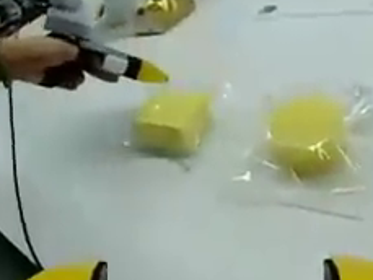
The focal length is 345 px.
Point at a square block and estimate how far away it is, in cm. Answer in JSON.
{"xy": [173, 121], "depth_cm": 39.5}
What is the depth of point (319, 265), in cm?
24.3
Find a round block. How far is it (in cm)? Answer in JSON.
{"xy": [308, 132], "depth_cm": 31.3}
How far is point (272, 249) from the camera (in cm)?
27.0
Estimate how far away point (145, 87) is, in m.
0.584
